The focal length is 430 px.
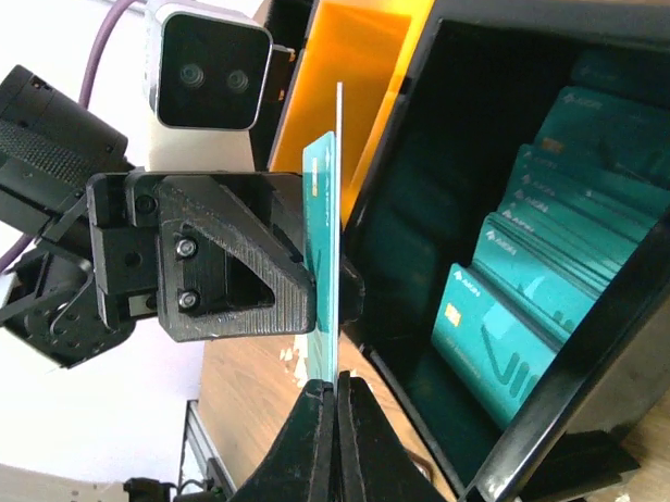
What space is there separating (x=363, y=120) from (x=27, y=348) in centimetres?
25.5

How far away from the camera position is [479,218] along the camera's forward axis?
8.47 inches

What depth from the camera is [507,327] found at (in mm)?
181

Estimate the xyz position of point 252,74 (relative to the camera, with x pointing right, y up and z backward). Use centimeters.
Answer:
(-3.2, 7.0, -16.8)

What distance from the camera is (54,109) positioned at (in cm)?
20.3

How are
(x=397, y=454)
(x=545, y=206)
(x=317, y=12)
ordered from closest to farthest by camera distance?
1. (x=397, y=454)
2. (x=545, y=206)
3. (x=317, y=12)

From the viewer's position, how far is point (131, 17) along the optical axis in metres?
0.752

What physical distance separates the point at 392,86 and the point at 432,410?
14.4 centimetres

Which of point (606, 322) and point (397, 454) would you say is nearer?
point (397, 454)

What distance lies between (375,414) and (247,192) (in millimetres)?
122

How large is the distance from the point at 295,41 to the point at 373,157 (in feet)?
0.762

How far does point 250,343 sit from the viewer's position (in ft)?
1.781

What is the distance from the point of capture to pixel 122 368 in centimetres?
76.7

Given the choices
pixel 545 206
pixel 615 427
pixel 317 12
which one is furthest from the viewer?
pixel 317 12

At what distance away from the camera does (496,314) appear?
18.6cm

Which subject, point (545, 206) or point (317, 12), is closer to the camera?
point (545, 206)

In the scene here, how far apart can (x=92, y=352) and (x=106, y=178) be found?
161 millimetres

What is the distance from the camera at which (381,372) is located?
0.216 meters

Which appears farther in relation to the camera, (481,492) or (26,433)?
(26,433)

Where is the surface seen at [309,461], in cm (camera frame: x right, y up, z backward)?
(-0.4, -3.0, -6.0)

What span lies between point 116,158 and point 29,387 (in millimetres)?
681

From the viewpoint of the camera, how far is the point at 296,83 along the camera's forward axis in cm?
26.7

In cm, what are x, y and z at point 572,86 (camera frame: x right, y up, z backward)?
(10.2, 7.0, -18.1)
